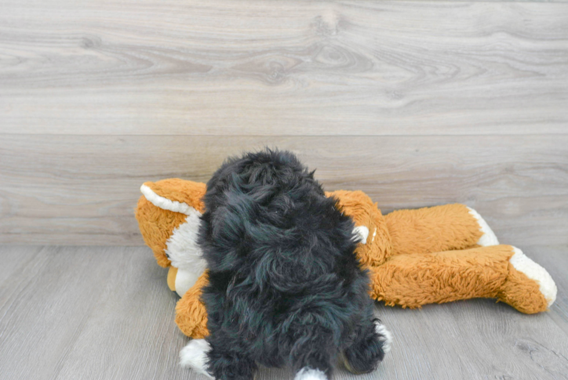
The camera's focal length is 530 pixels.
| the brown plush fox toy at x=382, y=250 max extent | 530 mm |
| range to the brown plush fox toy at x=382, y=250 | 707 mm |
